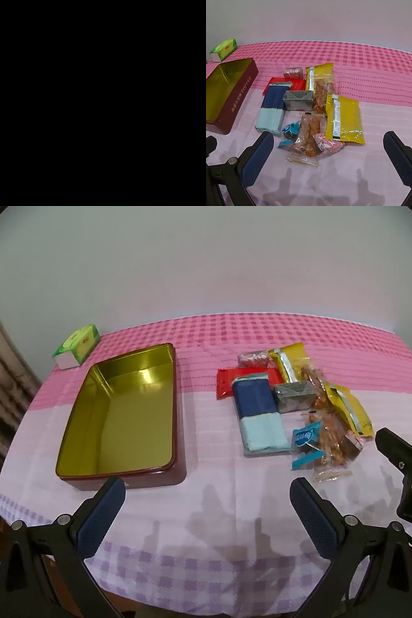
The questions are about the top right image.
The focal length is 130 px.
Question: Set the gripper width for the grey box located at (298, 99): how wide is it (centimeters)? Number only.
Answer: 4.0

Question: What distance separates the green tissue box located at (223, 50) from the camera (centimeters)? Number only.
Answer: 44.1

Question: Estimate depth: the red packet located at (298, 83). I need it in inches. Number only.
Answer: 12.0

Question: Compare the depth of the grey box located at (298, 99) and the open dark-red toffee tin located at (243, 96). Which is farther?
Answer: open dark-red toffee tin

